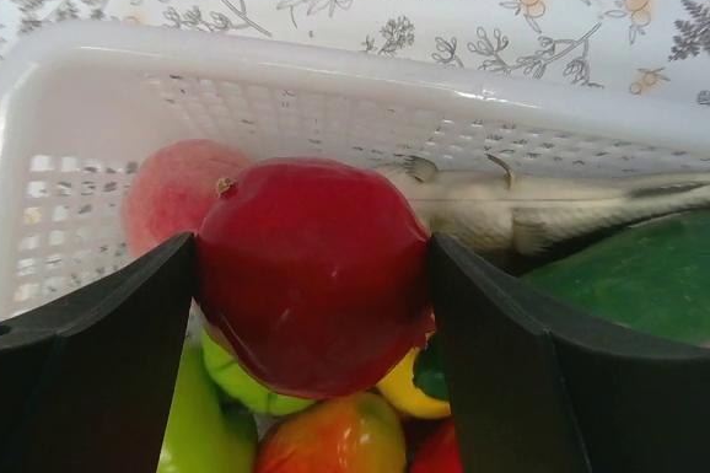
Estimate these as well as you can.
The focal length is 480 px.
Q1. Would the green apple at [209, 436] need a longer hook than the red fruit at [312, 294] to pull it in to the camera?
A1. yes

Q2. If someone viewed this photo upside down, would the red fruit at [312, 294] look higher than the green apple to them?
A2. no

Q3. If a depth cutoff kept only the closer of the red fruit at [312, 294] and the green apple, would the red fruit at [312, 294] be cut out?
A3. no

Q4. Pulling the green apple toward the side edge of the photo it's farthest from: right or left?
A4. right

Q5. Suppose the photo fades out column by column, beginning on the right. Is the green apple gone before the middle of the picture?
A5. no

